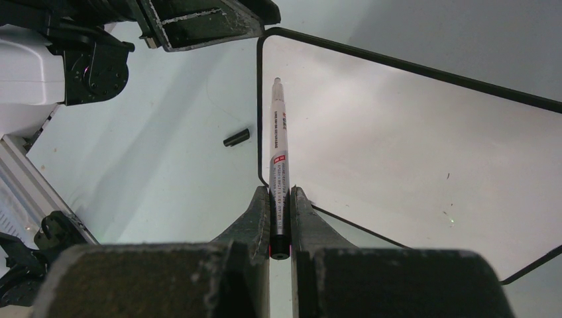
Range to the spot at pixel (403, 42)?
Roughly 38.1 centimetres
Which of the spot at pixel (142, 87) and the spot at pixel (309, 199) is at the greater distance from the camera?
The spot at pixel (142, 87)
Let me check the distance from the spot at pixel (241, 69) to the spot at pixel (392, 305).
Roughly 44.5 centimetres
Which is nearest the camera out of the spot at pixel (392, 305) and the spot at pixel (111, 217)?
The spot at pixel (392, 305)
